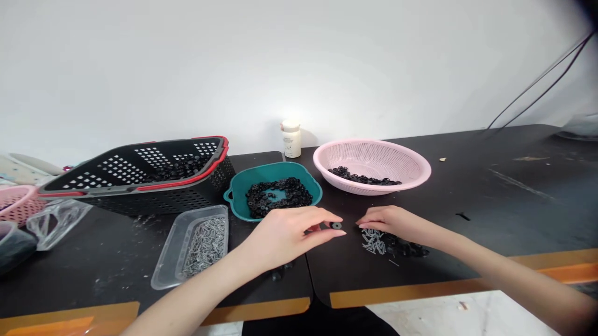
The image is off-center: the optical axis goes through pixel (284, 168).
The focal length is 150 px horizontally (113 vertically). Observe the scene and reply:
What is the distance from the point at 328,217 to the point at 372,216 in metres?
0.180

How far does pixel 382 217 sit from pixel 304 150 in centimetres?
41.1

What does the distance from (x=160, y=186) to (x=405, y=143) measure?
0.895m

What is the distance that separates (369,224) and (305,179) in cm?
19.5

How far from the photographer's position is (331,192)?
1.409ft

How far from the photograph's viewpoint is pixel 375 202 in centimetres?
40.5

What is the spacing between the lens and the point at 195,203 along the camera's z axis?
1.245 feet

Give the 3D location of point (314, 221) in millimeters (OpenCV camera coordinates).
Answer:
(34, 80, 168)

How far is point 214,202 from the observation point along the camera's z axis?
0.384 m

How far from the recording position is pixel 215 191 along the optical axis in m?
0.373

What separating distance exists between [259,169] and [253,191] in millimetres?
91

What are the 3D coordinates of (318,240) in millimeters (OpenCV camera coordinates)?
(41, 114, 178)

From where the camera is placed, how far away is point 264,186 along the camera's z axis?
0.465m

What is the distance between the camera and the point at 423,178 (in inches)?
13.42

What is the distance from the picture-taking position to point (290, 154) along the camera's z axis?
58.2 cm

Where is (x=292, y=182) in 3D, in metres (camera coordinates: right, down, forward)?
(0.026, 0.057, 0.450)

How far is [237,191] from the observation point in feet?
1.291
